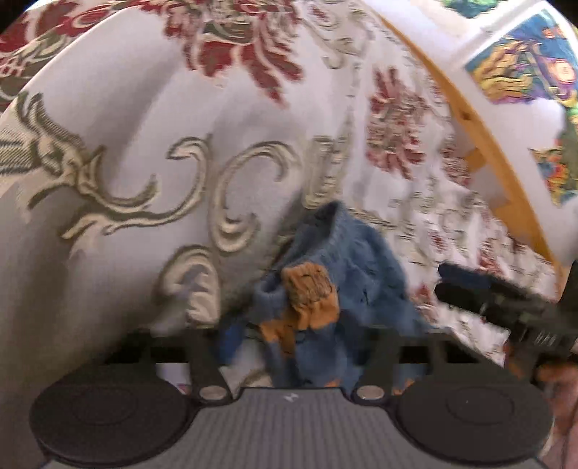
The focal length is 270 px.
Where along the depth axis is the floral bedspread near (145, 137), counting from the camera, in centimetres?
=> approx. 8.5 cm
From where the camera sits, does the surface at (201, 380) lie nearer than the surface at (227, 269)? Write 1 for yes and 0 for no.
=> 1
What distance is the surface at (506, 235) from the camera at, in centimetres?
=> approx. 56.9 cm
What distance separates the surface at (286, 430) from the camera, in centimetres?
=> approx. 4.5 cm
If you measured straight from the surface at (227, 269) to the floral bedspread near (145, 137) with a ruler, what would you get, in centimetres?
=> approx. 7.9 cm
